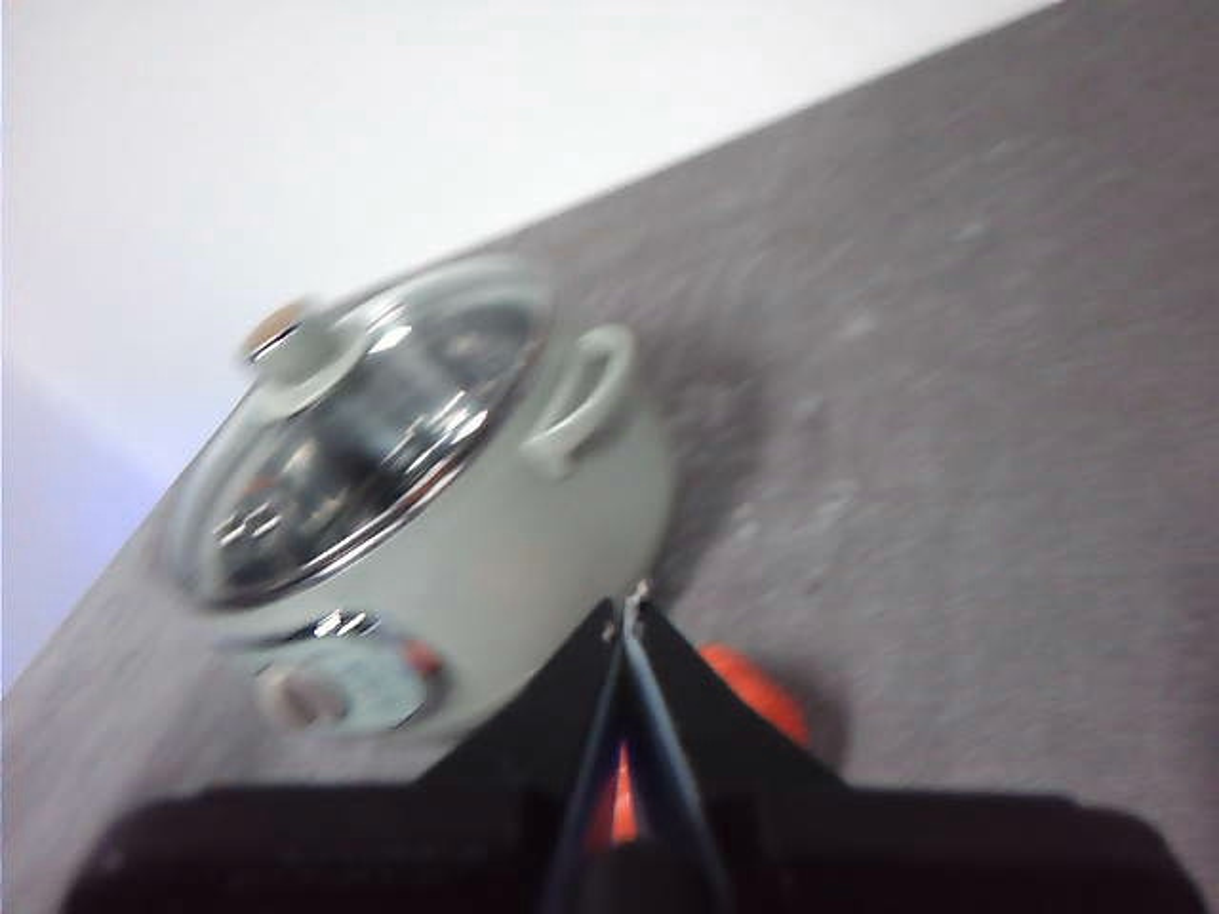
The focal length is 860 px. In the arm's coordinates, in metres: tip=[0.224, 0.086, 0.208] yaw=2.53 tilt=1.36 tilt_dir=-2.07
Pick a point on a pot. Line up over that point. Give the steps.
Pot: pixel (479, 555)
Going straight down, the gripper lands: below the picture
Error right in the picture ≈ -0.117 m
Error up in the picture ≈ 0.171 m
Picture right, in the arm's axes = (cos(yaw), sin(yaw)) = (cos(2.53), sin(2.53)) = (-0.819, 0.574)
Picture up, in the arm's axes = (-sin(yaw), cos(yaw)) = (-0.574, -0.819)
Move = error right * picture right + error up * picture up = -0.117 * (-0.819, 0.574) + 0.171 * (-0.574, -0.819) = (-0.002, -0.207) m
New position = tip + move = (0.224, 0.086) + (-0.002, -0.207) = (0.222, -0.121) m
Distance to move = sqrt((-0.002)^2 + (-0.207)^2) = 0.207 m
Lined up to begin with (within 0.02 m)? 0.207 >= 0.02, so no
